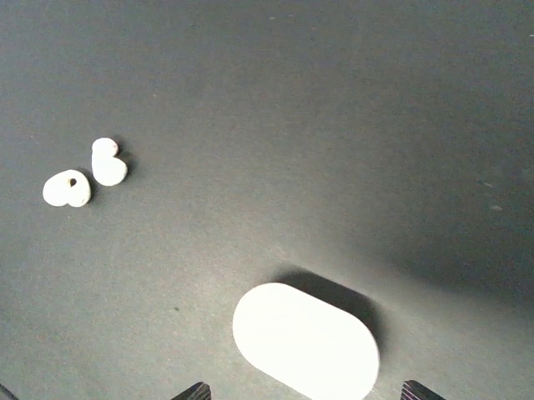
(1) How wide should I open the fingers to get around the small white earbud at pixel column 65, row 189, in inches? Tell me briefly.
Solution: Somewhere near 1.1 inches.
(2) please estimate depth for the small white earbud at pixel column 65, row 189
Use inches. Tell me briefly.
Solution: Roughly 8.6 inches.
